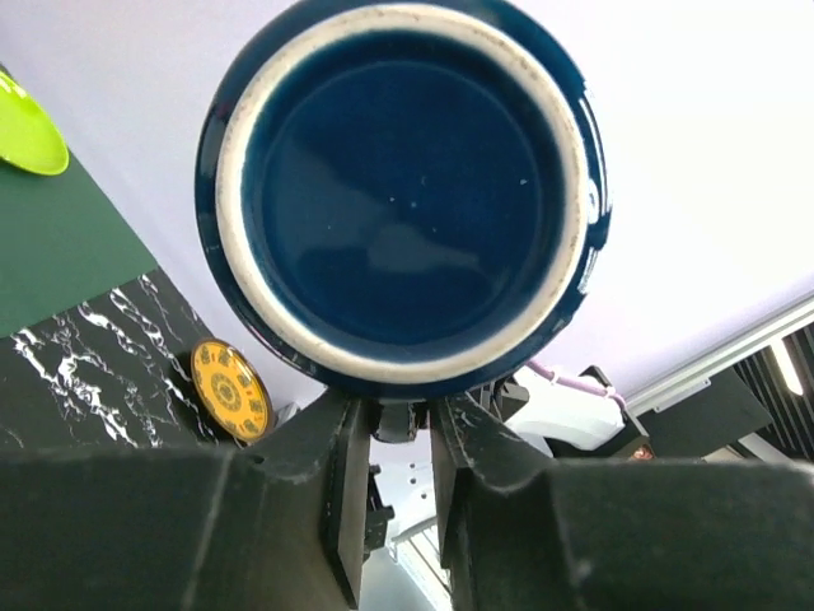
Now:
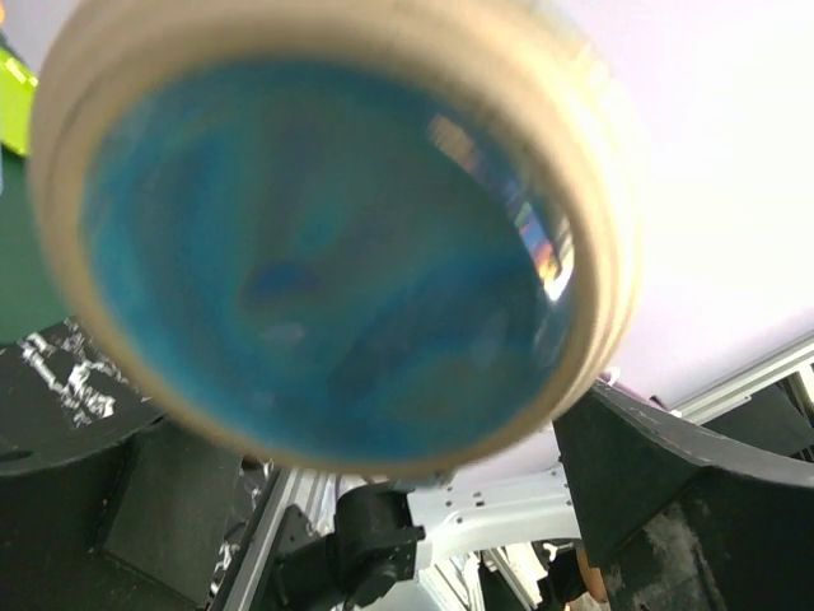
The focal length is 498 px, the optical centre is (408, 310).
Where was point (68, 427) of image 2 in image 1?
[59, 412]
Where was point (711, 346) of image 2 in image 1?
[671, 334]
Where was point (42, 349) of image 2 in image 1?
[33, 342]
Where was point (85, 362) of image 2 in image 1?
[73, 354]
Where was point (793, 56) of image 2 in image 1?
[737, 61]
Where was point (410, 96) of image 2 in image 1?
moved
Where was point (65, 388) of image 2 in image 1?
[55, 378]
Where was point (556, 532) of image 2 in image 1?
hidden
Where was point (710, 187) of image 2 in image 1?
[665, 184]
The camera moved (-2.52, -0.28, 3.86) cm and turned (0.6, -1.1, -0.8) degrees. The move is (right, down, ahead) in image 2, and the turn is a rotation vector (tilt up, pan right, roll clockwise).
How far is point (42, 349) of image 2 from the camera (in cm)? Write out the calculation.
In image 1: (33, 342)
Lens distortion: small
Corrected for the turn = (33, 342) rotated by (-0.6, 1.1, 0.8) degrees = (47, 342)
Parallax in y = 342 − 349 = -7 px, too small to triangulate
Estimated depth ≈ 38.0 cm
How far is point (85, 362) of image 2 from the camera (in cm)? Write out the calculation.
In image 1: (73, 354)
Lens distortion: small
Corrected for the turn = (73, 354) rotated by (-0.6, 1.1, 0.8) degrees = (86, 354)
Parallax in y = 354 − 362 = -8 px, too small to triangulate
Estimated depth ≈ 41.3 cm
